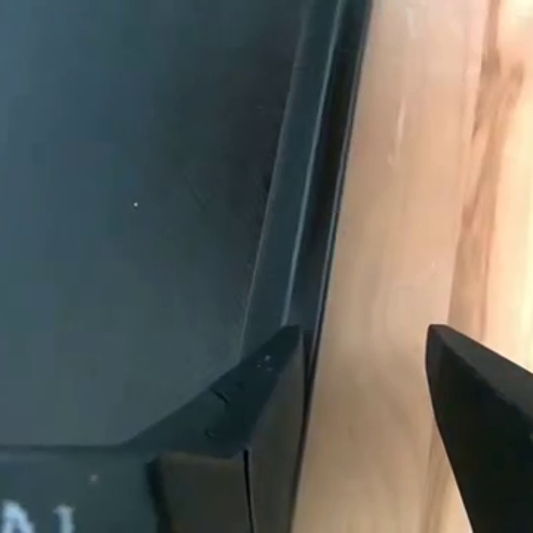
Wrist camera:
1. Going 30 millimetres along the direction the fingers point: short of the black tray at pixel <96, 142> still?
yes
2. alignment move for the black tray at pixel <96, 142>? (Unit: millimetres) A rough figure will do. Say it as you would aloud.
seventy-five millimetres to the left / forty-three millimetres up
